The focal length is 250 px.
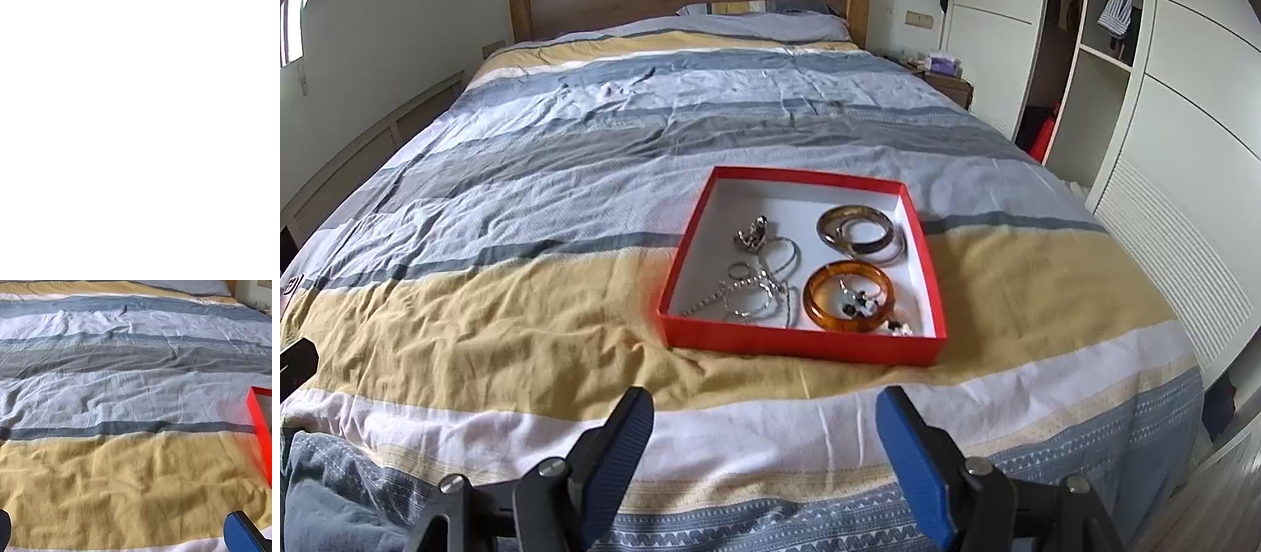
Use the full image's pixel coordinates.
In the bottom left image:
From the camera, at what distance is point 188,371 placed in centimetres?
55.0

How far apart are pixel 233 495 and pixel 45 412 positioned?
0.31m

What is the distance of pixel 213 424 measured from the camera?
0.40m

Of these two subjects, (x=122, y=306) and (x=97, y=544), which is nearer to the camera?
(x=97, y=544)

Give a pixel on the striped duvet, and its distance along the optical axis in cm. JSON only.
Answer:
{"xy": [71, 413], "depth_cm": 40.1}

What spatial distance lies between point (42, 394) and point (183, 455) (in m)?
0.28

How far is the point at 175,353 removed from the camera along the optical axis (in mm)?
631

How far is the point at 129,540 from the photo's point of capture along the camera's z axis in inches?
9.13

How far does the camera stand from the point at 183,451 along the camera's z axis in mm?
342

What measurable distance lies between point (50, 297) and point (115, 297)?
1.216ft

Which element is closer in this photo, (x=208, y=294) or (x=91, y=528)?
(x=91, y=528)

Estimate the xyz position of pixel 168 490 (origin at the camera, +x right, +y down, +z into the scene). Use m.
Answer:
(0.038, 0.084, 0.276)

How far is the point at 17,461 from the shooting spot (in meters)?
0.31

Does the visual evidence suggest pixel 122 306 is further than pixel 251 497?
Yes

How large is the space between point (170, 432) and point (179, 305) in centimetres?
97.7

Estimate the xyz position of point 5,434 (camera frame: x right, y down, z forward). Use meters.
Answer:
(-0.203, 0.027, 0.353)

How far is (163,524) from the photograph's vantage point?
0.25m

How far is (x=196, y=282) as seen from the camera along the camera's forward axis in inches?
59.93
